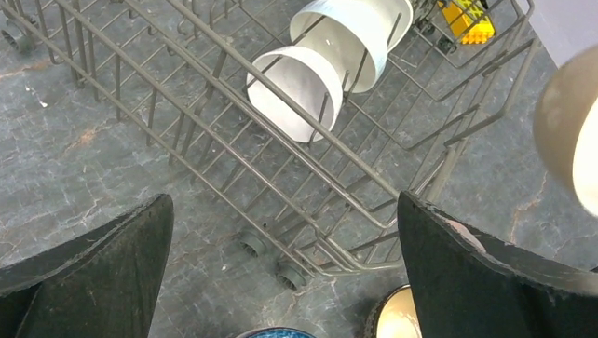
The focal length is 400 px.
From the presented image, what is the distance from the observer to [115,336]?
99 millimetres

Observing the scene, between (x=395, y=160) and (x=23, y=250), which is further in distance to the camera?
(x=395, y=160)

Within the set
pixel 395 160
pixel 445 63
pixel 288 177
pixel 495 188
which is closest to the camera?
pixel 288 177

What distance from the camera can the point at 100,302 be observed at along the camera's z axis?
0.296 ft

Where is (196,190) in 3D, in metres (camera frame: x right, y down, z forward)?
(-0.113, 0.023, 0.438)

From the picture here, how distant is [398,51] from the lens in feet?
2.089

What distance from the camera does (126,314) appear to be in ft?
0.342

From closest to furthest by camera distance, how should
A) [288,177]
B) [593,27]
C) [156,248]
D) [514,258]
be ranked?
[514,258], [156,248], [288,177], [593,27]

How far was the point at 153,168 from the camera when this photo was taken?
431mm

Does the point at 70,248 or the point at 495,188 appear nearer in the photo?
the point at 70,248

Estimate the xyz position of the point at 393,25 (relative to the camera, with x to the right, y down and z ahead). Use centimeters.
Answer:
(11.8, -18.0, 49.9)

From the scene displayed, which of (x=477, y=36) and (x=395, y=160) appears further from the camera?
(x=477, y=36)

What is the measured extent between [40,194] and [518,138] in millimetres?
672

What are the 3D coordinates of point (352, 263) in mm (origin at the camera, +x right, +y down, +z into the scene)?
(39, 70, 303)

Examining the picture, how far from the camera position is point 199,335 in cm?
38.9

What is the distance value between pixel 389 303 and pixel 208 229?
0.200 metres

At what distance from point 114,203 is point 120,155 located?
0.176 feet

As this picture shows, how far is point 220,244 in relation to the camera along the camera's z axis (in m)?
0.427

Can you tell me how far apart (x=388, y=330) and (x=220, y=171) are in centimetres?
24.1

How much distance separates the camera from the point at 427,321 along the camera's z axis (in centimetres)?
11.9

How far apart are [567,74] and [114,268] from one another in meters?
0.255

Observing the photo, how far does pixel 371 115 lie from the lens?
567 mm

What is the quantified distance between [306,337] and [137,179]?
0.235m
